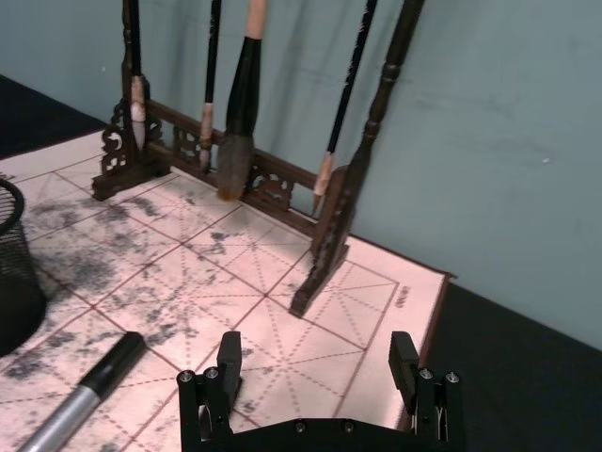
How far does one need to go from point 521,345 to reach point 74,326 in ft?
1.25

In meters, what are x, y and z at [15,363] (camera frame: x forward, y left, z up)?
(0.243, 0.188, -0.091)

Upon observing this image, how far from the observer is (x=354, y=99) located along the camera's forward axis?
14.93 inches

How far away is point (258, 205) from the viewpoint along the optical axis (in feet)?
1.16

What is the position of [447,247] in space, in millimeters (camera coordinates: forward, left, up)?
(403, -162, -23)

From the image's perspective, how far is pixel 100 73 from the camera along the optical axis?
52.1 cm

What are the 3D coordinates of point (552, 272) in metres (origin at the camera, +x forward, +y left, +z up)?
(0.366, -0.253, -0.046)

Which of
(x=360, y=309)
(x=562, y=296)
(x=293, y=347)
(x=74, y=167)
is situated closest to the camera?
(x=293, y=347)

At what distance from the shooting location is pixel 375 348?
12.12 inches

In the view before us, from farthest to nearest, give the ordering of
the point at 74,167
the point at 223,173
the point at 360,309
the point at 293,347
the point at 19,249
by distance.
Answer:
the point at 74,167, the point at 360,309, the point at 223,173, the point at 293,347, the point at 19,249

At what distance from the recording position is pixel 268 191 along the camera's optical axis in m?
0.35

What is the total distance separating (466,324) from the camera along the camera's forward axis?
13.71 inches

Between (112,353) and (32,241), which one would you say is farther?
(32,241)

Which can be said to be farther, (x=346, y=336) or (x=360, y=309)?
(x=360, y=309)

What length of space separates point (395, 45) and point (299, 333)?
0.23 metres

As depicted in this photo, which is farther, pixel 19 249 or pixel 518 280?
pixel 518 280

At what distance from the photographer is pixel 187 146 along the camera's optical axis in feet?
1.22

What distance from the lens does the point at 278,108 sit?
42.2 cm

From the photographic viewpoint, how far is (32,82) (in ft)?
1.94

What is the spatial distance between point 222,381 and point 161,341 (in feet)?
0.55

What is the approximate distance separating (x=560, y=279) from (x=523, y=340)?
0.249ft

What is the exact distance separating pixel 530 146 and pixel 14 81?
0.74m

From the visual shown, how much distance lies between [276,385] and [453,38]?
12.59 inches
